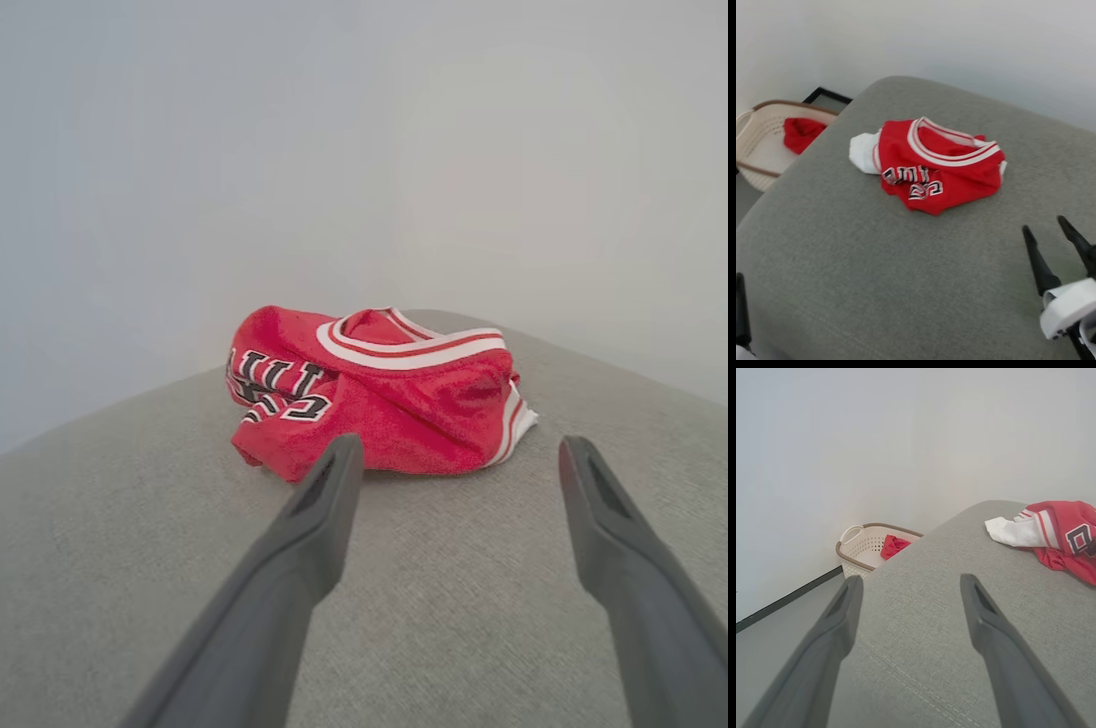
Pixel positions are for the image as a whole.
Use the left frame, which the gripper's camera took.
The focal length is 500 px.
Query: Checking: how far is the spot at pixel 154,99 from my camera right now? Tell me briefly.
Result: It's about 816 mm away.
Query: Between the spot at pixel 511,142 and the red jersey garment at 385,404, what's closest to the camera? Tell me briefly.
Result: The closer one is the red jersey garment at 385,404.
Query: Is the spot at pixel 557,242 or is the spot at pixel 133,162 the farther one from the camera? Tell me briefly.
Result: The spot at pixel 133,162, it's more distant.
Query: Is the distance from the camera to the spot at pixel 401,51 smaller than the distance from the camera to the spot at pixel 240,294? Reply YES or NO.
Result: YES
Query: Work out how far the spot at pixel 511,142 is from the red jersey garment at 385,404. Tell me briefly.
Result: I get 474 mm.
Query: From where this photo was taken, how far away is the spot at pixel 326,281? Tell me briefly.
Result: Approximately 1036 mm.
